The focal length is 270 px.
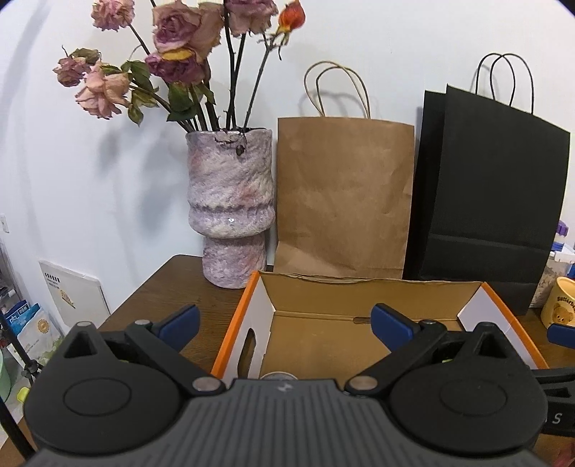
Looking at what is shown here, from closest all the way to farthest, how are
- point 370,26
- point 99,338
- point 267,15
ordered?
point 99,338
point 267,15
point 370,26

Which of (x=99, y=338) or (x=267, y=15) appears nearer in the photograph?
(x=99, y=338)

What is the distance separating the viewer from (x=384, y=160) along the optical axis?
0.348 metres

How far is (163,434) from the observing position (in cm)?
3.9

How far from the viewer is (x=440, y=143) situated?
28.5 centimetres

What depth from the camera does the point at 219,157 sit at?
0.323 meters

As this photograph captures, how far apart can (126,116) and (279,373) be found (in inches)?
21.93

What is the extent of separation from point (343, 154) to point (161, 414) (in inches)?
14.51

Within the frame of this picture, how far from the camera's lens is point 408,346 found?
77mm

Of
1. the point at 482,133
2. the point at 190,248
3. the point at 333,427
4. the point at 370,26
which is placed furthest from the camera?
the point at 190,248

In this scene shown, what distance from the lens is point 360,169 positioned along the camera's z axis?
35.8cm

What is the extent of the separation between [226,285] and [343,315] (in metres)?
0.186

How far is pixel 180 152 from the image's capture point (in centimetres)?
46.6

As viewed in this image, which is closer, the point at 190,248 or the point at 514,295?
the point at 514,295

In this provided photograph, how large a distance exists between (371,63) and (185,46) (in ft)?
0.941

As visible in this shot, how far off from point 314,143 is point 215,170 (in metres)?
0.147

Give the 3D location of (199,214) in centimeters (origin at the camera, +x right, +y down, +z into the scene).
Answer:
(-12.1, -3.6, 36.4)

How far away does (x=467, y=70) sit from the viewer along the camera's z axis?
306 mm

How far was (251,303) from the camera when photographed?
28.9 centimetres

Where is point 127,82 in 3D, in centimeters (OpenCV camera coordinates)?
(-19.5, -19.4, 24.5)

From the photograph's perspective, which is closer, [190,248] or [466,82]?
[466,82]

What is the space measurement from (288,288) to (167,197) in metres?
0.331

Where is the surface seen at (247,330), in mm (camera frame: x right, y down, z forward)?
(-40, 93, 263)
